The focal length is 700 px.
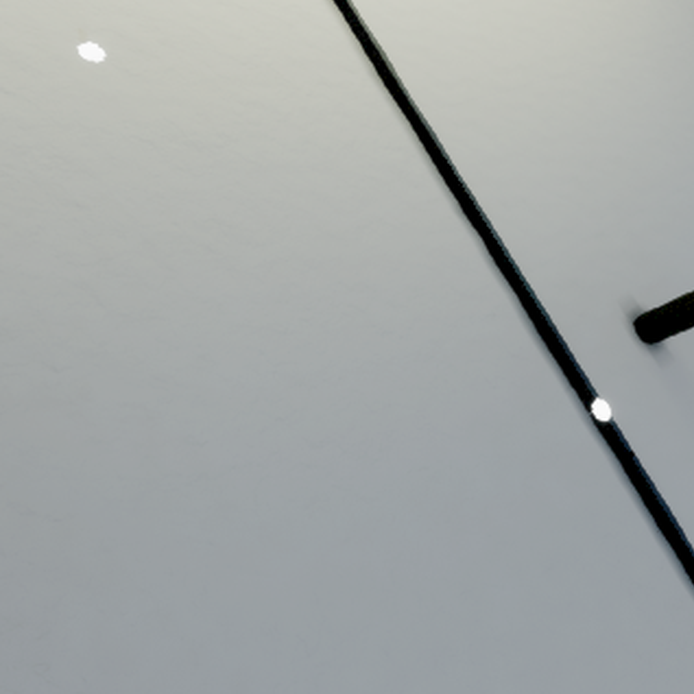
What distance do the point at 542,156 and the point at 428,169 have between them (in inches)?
37.5

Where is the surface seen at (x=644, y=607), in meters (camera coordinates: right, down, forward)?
(1.68, 1.43, 4.14)

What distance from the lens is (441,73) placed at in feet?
15.3

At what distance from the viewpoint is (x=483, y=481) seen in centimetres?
392

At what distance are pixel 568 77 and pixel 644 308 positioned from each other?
6.56ft

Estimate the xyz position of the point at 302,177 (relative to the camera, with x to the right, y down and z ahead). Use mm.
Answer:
(-260, -1012, 4017)

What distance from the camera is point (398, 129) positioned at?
4488 millimetres

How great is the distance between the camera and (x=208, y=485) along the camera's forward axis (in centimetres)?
325

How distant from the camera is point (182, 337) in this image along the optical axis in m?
3.40

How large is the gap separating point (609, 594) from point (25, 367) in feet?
10.6

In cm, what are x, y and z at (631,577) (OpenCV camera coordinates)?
(162, 127, 415)

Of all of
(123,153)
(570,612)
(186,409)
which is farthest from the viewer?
(570,612)

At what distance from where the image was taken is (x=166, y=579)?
10.1 feet

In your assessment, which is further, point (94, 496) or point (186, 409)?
point (186, 409)

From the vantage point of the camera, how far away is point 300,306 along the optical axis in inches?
147

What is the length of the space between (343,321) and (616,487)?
6.44 ft

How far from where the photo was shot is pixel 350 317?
12.7 feet

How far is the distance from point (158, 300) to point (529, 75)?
3.44 meters

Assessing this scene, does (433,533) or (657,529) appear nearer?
(433,533)

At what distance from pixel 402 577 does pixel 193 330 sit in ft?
5.07

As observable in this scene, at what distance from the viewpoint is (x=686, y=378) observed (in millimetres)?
4710

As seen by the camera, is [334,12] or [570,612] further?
[334,12]

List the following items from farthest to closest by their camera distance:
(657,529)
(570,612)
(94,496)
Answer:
(657,529)
(570,612)
(94,496)
